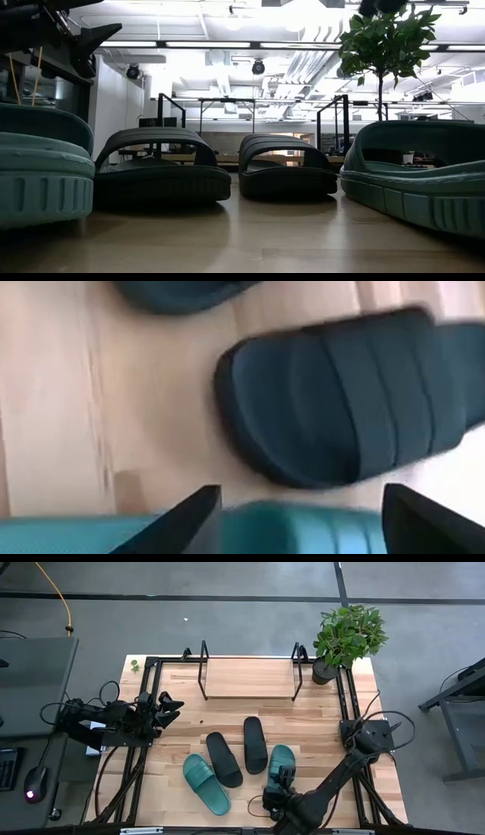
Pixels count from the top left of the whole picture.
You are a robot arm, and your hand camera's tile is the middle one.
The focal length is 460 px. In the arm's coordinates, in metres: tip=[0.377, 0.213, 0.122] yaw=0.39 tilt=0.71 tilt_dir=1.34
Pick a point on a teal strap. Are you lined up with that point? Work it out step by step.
Teal strap: at (298, 551)
Going straight down, the gripper lands at: (164, 509)
Error right in the image ≈ 0.038 m
Error up in the image ≈ -0.017 m
Image right, in the arm's axes = (cos(yaw), sin(yaw)) = (cos(0.39), sin(0.39)) = (0.925, 0.380)
Image up, in the arm's axes = (-sin(yaw), cos(yaw)) = (-0.380, 0.925)
Move = error right × image right + error up × image up = 0.038 × (0.925, 0.380) + (-0.017) × (-0.380, 0.925) = (0.042, -0.001) m
Goal = tip + move = (0.377, 0.213) + (0.042, -0.001) = (0.419, 0.212) m
Distance to move = √(0.042² + (-0.001)²) = 0.042 m
Lined up (within 0.02 m)? 0.042 ≥ 0.02, so no
